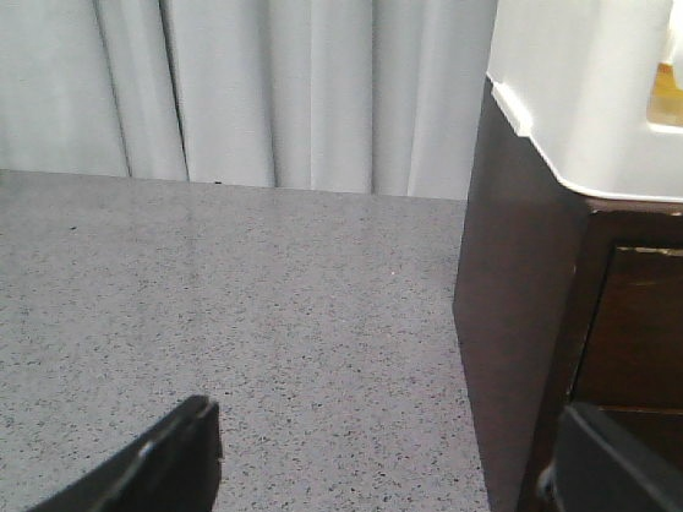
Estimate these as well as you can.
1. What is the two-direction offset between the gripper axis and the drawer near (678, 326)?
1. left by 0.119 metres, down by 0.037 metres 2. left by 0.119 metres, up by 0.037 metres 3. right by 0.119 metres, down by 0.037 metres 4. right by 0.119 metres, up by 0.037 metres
3
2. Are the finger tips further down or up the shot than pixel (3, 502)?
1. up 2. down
1
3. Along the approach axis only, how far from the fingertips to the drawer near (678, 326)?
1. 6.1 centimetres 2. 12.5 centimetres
2
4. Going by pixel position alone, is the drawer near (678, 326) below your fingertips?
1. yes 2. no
2
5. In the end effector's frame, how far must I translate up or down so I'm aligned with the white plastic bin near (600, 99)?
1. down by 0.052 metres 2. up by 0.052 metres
2
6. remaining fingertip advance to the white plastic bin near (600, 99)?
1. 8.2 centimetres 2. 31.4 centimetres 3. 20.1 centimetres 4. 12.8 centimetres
4
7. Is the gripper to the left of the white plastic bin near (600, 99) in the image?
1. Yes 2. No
1
